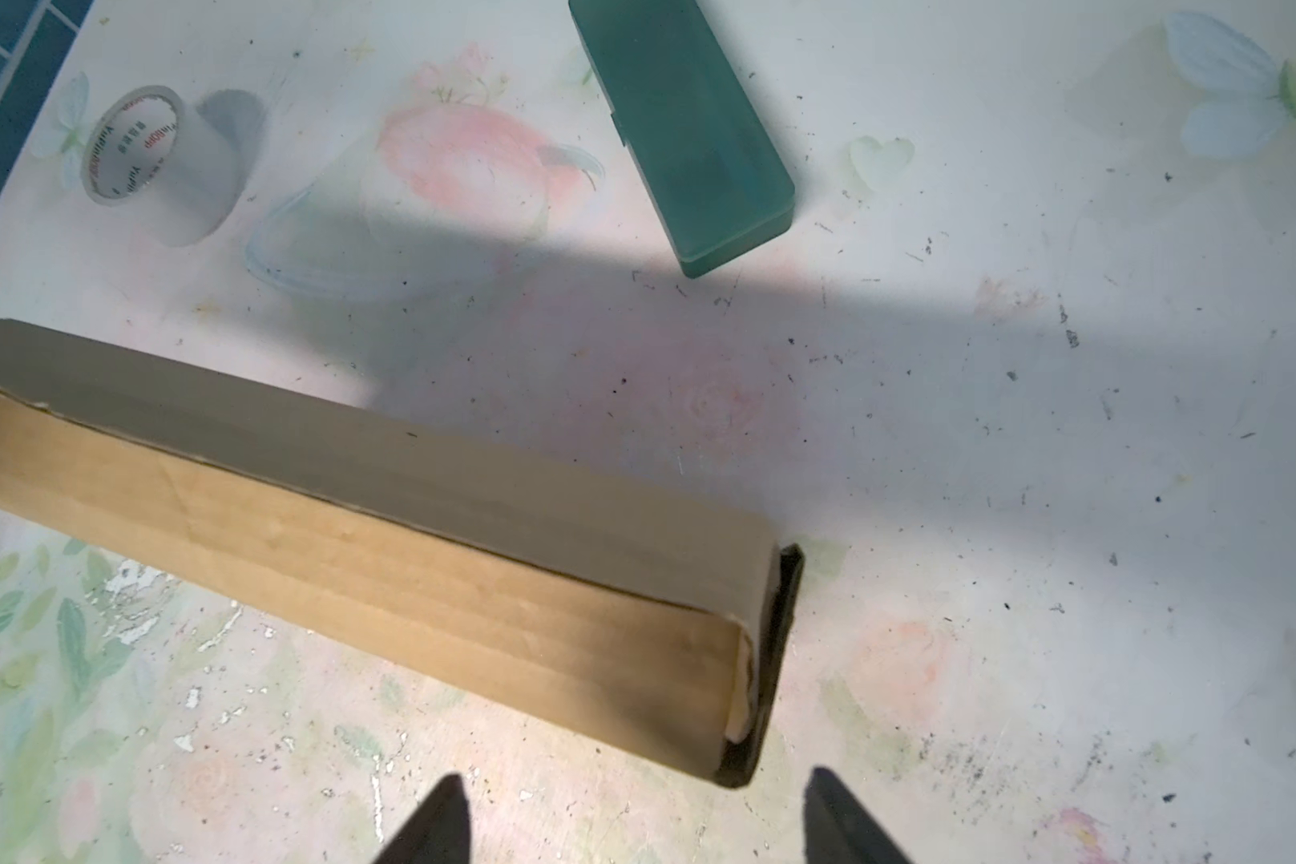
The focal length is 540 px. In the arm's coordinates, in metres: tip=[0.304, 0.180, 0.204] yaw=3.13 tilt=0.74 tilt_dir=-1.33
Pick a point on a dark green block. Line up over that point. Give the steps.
Dark green block: pixel (688, 122)
Going straight down, the gripper lands at: (652, 763)
Gap right in the image ≈ 0.005 m
Gap up in the image ≈ 0.294 m
Image right, in the arm's axes = (cos(yaw), sin(yaw)) = (cos(3.13), sin(3.13)) = (-1.000, 0.012)
Image up, in the arm's axes = (-sin(yaw), cos(yaw)) = (-0.012, -1.000)
Move = gap right * image right + gap up * image up = 0.005 * (-1.000, 0.012) + 0.294 * (-0.012, -1.000) = (-0.009, -0.294) m
Goal = tip + move = (0.304, 0.180) + (-0.009, -0.294) = (0.295, -0.114) m
Length of the move = sqrt((-0.009)^2 + (-0.294)^2) = 0.294 m
Lined up already (within 0.02 m)? 0.294 >= 0.02, so no
